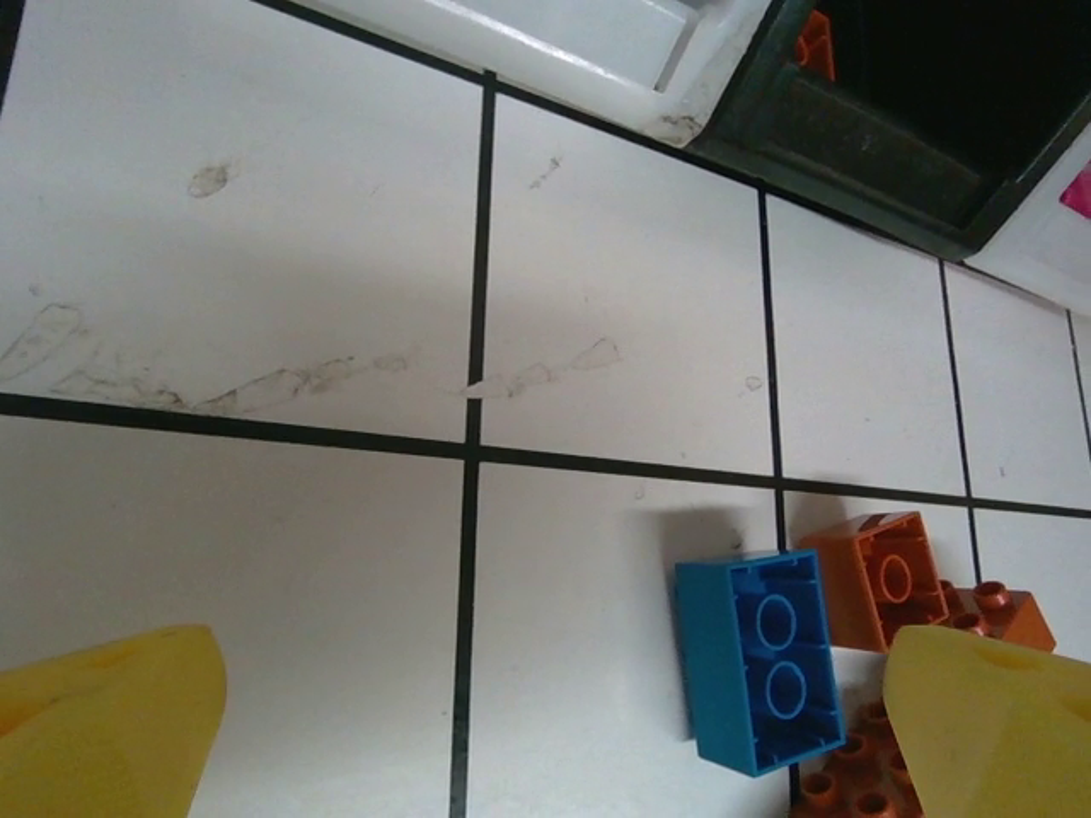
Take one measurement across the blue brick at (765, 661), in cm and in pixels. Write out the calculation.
Real size ≈ 3.7 cm
Endpoints: (682, 674), (831, 651)
Size in pixels = √((831 − 682)² + (674 − 651)²) = 151 px
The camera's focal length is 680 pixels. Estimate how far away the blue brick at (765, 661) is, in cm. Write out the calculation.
Depth = focal length × real size / size in pixels = 680 × 3.7 / 151 = 16.7 cm
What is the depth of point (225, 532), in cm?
13.0
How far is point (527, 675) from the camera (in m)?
0.15
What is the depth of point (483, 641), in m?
0.15
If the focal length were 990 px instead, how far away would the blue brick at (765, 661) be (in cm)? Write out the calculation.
Depth = focal length × real size / size in pixels = 990 × 3.7 / 151 = 24.3 cm
